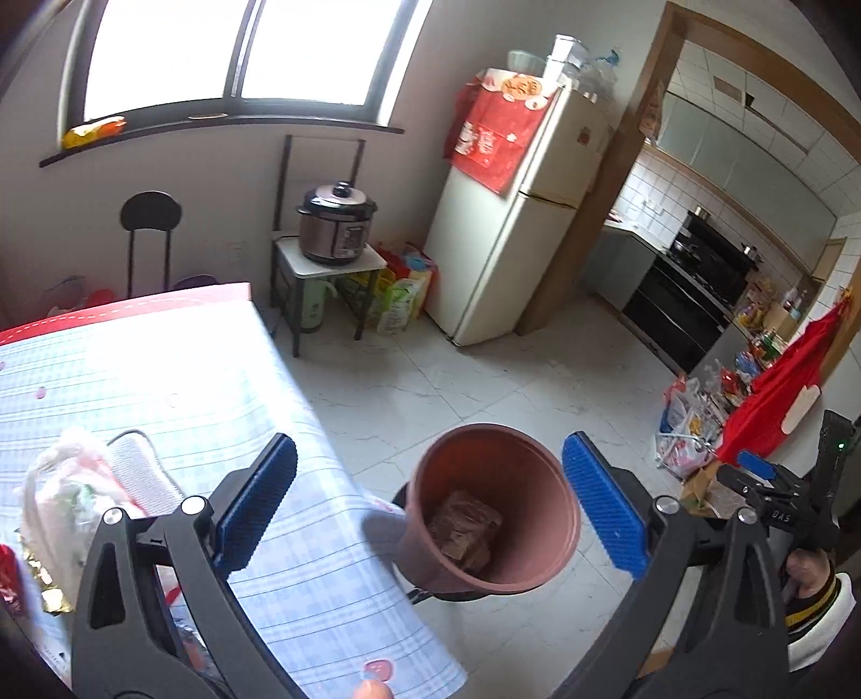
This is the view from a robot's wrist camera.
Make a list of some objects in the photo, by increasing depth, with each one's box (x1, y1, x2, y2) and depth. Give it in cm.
1. brown plastic bucket: [397, 424, 581, 595]; 51.2 cm
2. electric pressure cooker: [297, 182, 377, 266]; 105.6 cm
3. red cloth: [451, 69, 558, 194]; 112.7 cm
4. white refrigerator: [424, 86, 612, 346]; 139.2 cm
5. white plastic bag: [655, 377, 711, 479]; 146.1 cm
6. white plastic bag: [377, 278, 426, 335]; 158.4 cm

